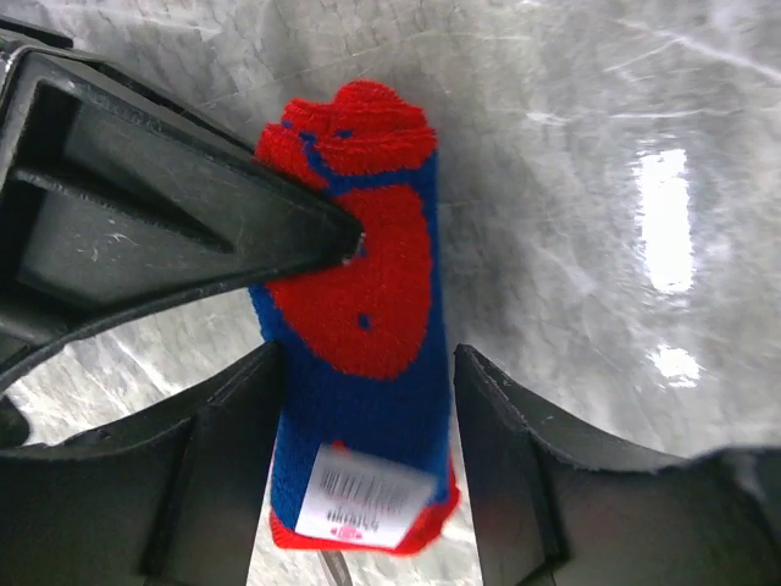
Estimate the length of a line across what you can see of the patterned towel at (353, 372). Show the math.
Physical span ~ 13.8 cm
Edge pixels: (335, 95), (366, 550)
Span in pixels = sqrt((366 - 335)**2 + (550 - 95)**2) = 456 px
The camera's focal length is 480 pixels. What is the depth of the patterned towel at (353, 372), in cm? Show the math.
Distance from the camera = focal length * physical span / span in pixels = 480 * 13.8 / 456 = 14.5 cm
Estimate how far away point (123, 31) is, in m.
0.170
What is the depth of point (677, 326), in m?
0.149
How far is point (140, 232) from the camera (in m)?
0.119
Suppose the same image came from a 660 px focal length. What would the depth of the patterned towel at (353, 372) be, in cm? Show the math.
Distance from the camera = focal length * physical span / span in pixels = 660 * 13.8 / 456 = 20.0 cm
